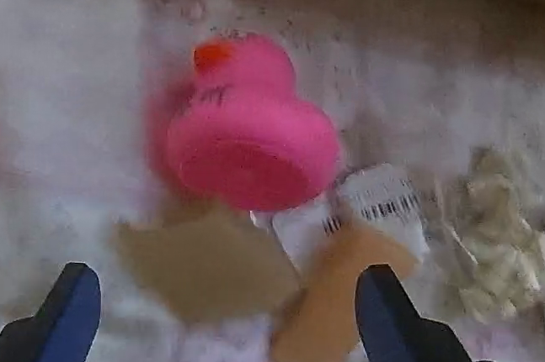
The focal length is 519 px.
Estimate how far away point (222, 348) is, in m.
0.15
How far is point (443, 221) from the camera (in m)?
0.17
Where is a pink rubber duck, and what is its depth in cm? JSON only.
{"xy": [247, 128], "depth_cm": 12.0}
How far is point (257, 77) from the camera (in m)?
0.13
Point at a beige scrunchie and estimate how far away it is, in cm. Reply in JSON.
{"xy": [490, 241], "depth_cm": 16.4}
